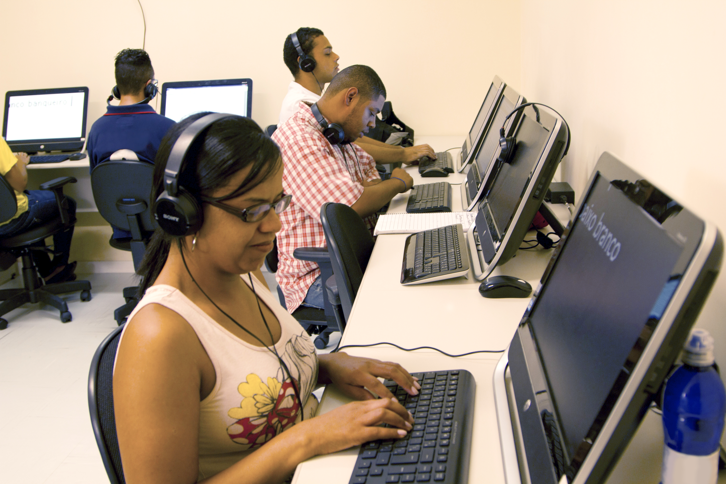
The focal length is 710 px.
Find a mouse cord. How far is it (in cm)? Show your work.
Pixel: (414, 348)
Opposite edges: (338, 345), (503, 351)
Size in the image = sqrt((503 - 338)^2 + (351 - 345)^2) = 165 px
Physical size: about 33.5 cm
Distance = focal length * physical size / size in the image = 710 * 33.5 / 165 = 144.2 cm
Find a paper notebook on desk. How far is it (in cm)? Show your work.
Pixel: (422, 221)
Opposite edges: (375, 226), (475, 217)
Size in the image = sqrt((475 - 375)^2 + (226 - 217)^2) = 100 px
Physical size: about 29.7 cm
Distance = focal length * physical size / size in the image = 710 * 29.7 / 100 = 210.9 cm
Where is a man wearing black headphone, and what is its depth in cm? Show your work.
Pixel: (329, 174)
Opposite edges: (292, 311), (359, 65)
Size in the image = sqrt((359 - 292)^2 + (311 - 65)^2) = 255 px
Physical size: about 80.8 cm
Distance = focal length * physical size / size in the image = 710 * 80.8 / 255 = 225.0 cm
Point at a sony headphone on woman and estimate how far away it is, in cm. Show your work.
Pixel: (175, 195)
Opposite edges: (170, 234), (200, 118)
Size in the image = sqrt((200 - 170)^2 + (234 - 118)^2) = 120 px
Physical size: about 19.3 cm
Distance = focal length * physical size / size in the image = 710 * 19.3 / 120 = 114.2 cm
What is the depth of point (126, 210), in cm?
300.0
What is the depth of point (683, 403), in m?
0.88
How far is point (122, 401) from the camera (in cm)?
106.4
